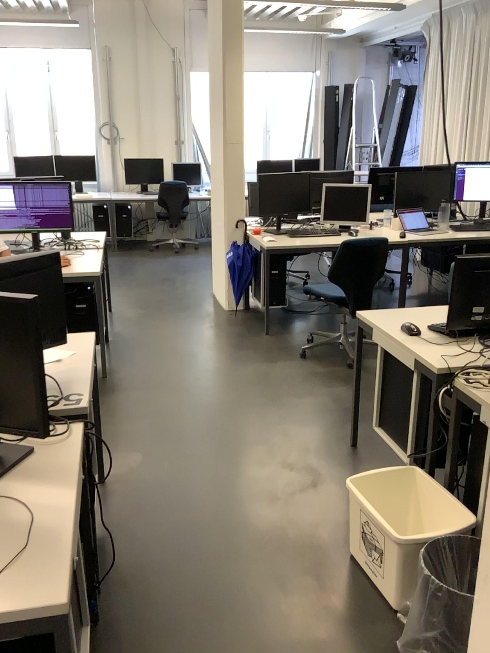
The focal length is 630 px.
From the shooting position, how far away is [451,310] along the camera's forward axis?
2.67 m

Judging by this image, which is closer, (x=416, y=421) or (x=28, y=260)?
(x=28, y=260)

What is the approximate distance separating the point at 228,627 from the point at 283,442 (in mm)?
1311

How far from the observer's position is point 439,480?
2.56 meters

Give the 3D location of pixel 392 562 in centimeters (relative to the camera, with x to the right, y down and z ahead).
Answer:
(50, 80, 212)

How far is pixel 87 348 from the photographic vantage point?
97.4 inches

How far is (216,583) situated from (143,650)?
0.37m

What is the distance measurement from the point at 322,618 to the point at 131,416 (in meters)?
1.78

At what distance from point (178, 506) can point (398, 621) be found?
40.8 inches

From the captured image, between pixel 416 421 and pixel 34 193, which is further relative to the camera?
pixel 34 193

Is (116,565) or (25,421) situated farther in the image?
(116,565)

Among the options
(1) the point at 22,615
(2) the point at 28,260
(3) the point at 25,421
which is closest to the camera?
(1) the point at 22,615

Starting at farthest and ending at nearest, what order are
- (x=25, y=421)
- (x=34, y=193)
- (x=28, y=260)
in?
(x=34, y=193), (x=28, y=260), (x=25, y=421)

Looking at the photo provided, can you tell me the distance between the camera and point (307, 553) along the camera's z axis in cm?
243

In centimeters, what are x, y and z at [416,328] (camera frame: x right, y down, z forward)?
(78, 1, 283)

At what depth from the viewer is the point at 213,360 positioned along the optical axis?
14.7 feet

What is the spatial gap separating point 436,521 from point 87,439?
4.15ft

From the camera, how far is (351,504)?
7.85 feet

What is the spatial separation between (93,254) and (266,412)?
5.51 ft

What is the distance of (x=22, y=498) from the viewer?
1.51m

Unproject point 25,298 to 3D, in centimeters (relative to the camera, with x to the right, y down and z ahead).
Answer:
(-51, -6, 147)

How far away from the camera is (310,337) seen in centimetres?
467

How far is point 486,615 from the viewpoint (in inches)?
60.5
